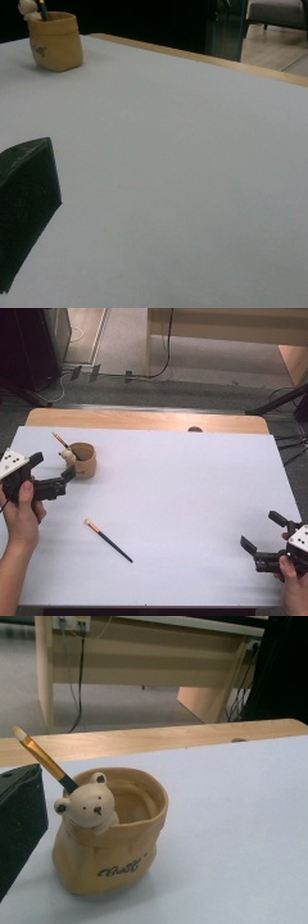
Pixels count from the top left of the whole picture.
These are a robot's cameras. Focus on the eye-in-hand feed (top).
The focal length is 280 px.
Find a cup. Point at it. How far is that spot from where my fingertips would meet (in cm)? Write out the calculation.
Where the fingertips would meet: pixel (198, 170), depth ≈ 11.2 cm
Cup: pixel (55, 41), depth ≈ 42.3 cm
Ahead = object depth − fingertip depth = 42.3 − 11.2 = 31.1 cm
Right of the fingertips ≈ -19.3 cm
Down from the fingertips ≈ -17.8 cm
Total distance = √(ahead² + right² + down²) = √(31.1² + (-19.3)² + (-17.8)²) = 40.7 cm
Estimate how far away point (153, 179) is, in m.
0.241
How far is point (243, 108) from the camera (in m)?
0.348
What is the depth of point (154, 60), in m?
0.501
